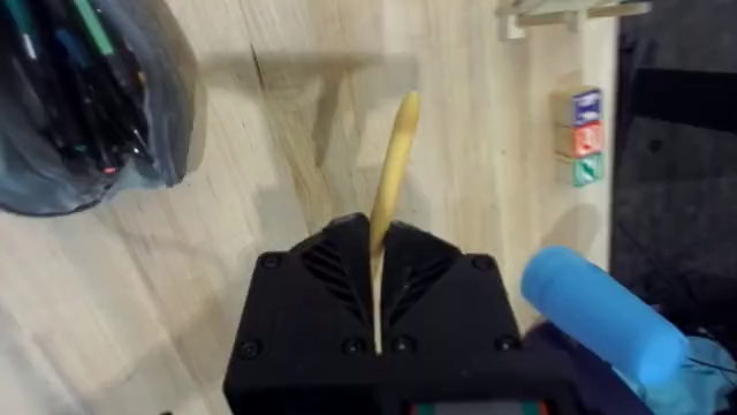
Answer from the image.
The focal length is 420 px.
What's the minimum gripper opening that fits around the blue cylinder @ <574, 293>?
6.5 cm
